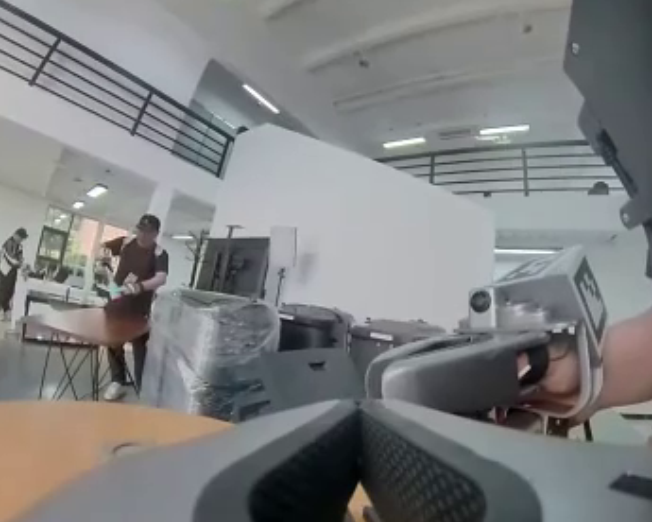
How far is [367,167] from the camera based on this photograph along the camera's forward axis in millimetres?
3962

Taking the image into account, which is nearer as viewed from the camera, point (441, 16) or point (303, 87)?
point (441, 16)

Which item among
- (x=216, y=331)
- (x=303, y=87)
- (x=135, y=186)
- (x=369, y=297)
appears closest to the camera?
(x=216, y=331)

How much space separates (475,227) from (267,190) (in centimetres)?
360.9

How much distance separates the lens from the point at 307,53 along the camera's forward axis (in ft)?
23.20

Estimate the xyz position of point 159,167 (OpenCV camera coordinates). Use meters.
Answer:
(-3.304, -1.797, 5.123)

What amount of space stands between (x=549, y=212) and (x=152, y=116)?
762.3cm

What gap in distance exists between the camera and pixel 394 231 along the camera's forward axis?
3524 mm

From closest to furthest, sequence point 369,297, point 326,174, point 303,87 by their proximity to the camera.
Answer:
point 369,297, point 326,174, point 303,87

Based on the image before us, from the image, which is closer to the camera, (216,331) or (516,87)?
(216,331)

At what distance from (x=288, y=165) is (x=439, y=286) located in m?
3.37

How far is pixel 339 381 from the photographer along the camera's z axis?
156.7 cm

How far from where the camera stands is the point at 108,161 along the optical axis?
14.383 feet

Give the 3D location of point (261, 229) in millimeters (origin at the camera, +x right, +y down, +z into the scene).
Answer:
(-1122, -538, 4917)

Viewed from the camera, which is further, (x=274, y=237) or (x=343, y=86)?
(x=343, y=86)

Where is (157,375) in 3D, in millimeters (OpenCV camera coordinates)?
(-1202, 810, 1839)

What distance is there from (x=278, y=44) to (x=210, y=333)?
27.302 ft

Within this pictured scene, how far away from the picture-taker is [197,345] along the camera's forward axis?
5.640 ft

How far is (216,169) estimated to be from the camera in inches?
254.82

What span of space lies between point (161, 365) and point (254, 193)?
3.98 metres

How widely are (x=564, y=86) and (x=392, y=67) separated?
4881 mm

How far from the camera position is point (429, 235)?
3.26 m

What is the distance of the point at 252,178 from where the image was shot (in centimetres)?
542.9
